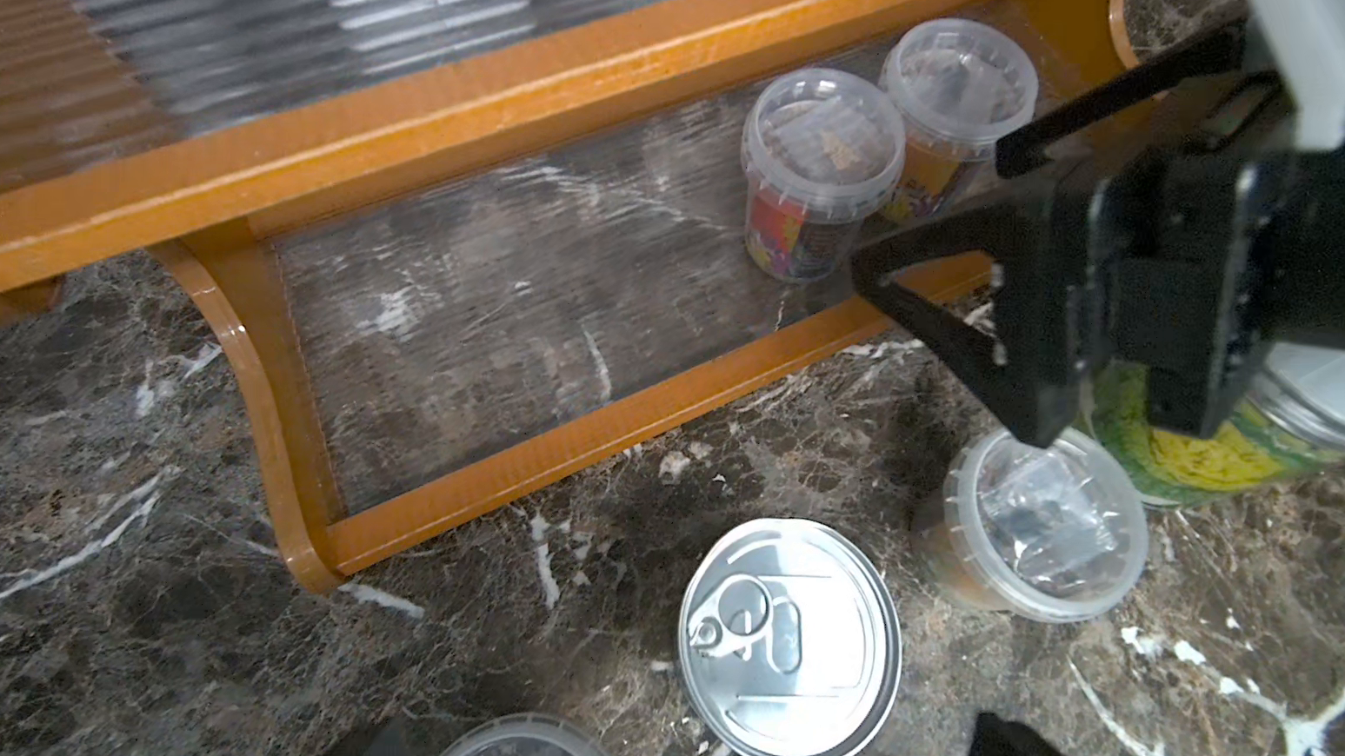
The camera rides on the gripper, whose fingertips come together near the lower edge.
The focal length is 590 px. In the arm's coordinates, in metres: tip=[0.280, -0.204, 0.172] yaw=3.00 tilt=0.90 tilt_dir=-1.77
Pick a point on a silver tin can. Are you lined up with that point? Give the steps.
Silver tin can: pixel (791, 643)
Going straight down, the gripper lands at: (668, 720)
Gap right in the image ≈ 0.040 m
Gap up in the image ≈ 0.023 m
Image right, in the arm's axes = (cos(yaw), sin(yaw)) = (cos(3.00), sin(3.00)) = (-0.990, 0.141)
Image up, in the arm's axes = (-sin(yaw), cos(yaw)) = (-0.141, -0.990)
Move = gap right * image right + gap up * image up = 0.040 * (-0.990, 0.141) + 0.023 * (-0.141, -0.990) = (-0.043, -0.017) m
Target = tip + move = (0.280, -0.204) + (-0.043, -0.017) = (0.237, -0.221) m
Length of the move = sqrt((-0.043)^2 + (-0.017)^2) = 0.046 m
Lined up (within 0.02 m)? 0.046 >= 0.02, so no
